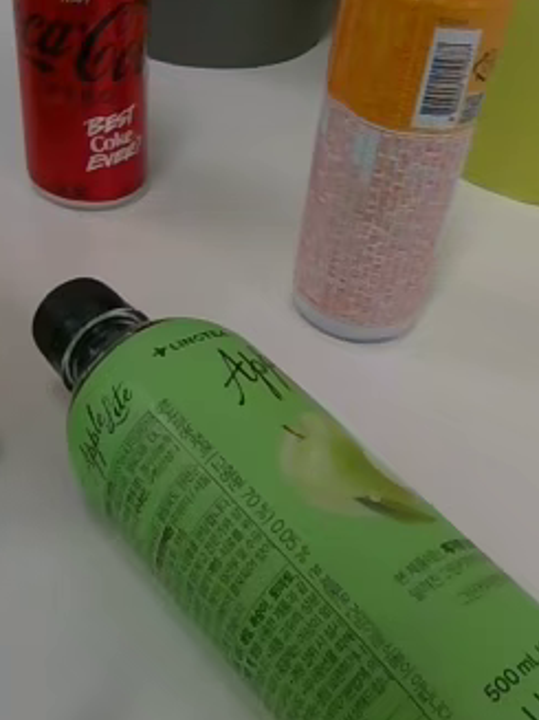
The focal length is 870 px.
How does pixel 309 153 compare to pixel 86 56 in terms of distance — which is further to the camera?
pixel 309 153

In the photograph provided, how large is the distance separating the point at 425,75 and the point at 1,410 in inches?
6.73

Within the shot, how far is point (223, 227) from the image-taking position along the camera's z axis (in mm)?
389

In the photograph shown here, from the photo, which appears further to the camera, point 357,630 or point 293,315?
point 293,315

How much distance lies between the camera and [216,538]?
19.6 cm

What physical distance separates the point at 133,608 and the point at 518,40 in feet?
0.994

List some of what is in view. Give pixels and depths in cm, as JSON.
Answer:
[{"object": "green-label bottle", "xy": [328, 615], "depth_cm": 17.8}]

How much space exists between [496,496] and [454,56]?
0.454ft

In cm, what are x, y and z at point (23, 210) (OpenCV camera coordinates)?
(-10.5, -6.2, 37.9)

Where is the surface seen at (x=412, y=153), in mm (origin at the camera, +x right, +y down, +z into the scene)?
(46, -65, 286)

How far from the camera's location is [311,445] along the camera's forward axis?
0.206 metres

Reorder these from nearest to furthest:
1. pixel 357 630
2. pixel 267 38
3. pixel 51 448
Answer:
pixel 357 630
pixel 51 448
pixel 267 38

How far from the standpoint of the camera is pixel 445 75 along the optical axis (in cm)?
27.0

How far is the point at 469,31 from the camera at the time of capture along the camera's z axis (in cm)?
26.2

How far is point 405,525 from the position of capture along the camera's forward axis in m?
0.190

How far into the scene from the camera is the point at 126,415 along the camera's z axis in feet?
0.715

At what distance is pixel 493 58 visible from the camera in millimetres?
275

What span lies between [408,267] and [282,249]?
0.079 metres
